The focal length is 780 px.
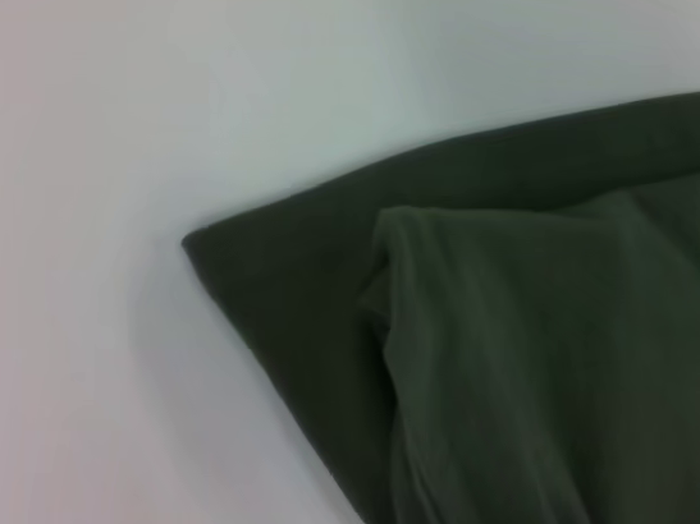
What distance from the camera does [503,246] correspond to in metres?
0.24

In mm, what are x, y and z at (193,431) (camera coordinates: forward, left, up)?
(212, 42, -46)

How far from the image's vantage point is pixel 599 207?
0.26 m

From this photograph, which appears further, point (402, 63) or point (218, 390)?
point (402, 63)

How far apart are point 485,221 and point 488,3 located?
0.09m

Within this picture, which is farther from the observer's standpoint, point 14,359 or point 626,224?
point 626,224

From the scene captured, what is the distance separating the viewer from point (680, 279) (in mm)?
253

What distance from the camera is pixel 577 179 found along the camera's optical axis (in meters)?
0.26

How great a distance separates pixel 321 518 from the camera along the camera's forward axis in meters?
0.21

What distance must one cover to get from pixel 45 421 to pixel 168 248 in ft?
0.18

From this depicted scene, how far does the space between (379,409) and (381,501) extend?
0.03 meters

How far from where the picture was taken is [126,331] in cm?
21.7

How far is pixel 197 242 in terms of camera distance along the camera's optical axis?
0.22m

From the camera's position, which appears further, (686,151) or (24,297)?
(686,151)

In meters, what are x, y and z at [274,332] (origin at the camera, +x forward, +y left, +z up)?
(0.221, 0.021, -0.020)

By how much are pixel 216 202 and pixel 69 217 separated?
0.04 meters

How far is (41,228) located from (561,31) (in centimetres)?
19.0

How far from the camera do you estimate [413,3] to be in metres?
0.28

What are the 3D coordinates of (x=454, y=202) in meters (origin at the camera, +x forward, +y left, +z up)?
(0.248, -0.034, 0.019)

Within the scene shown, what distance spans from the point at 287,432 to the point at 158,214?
2.90 inches

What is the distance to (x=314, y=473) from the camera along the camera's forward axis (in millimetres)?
215
